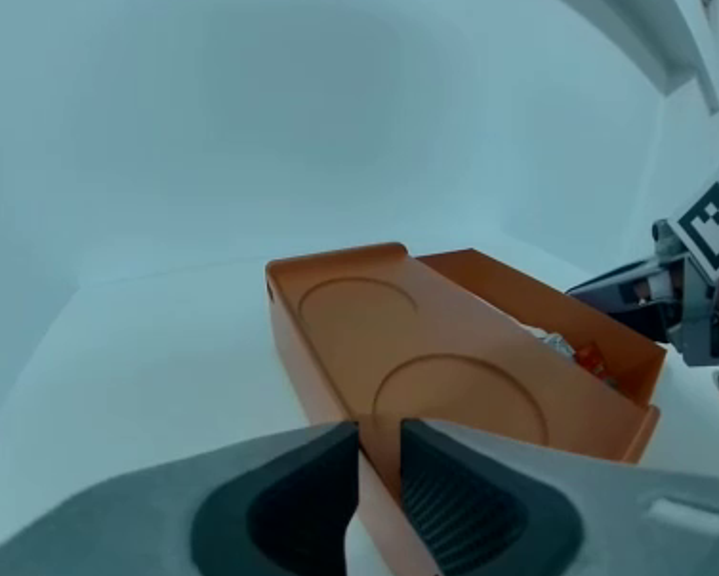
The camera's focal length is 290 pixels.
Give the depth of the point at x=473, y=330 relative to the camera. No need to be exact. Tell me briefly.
17 cm from the camera.
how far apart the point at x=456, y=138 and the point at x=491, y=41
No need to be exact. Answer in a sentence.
My estimate is 20 cm.
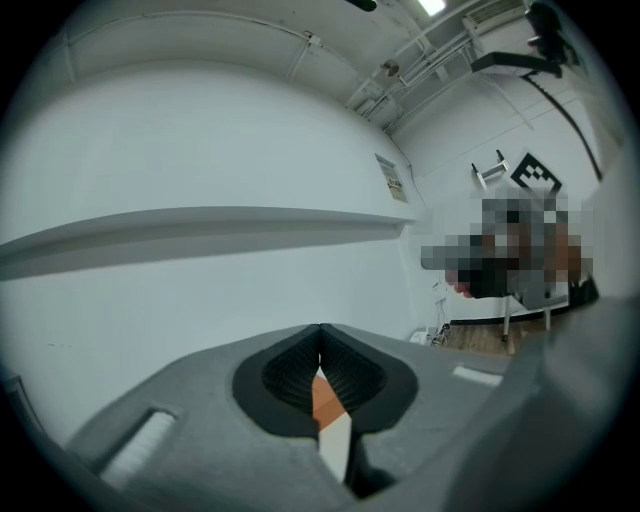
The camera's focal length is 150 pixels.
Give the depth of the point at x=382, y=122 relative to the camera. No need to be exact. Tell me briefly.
172 cm from the camera.
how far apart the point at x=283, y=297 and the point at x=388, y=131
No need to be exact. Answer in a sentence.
My estimate is 274 cm.
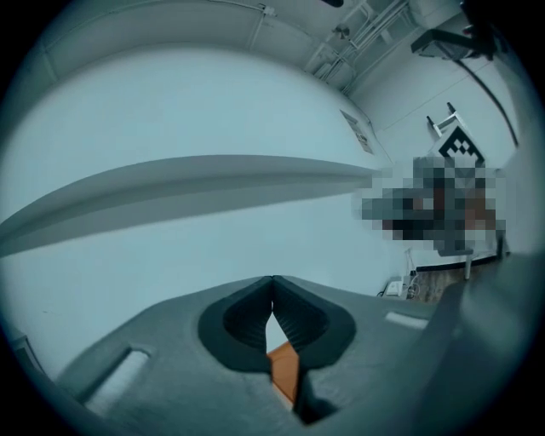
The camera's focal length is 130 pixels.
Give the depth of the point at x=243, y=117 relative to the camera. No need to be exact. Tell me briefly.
47 cm from the camera.
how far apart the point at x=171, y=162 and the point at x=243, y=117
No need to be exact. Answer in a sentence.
My estimate is 35 cm.
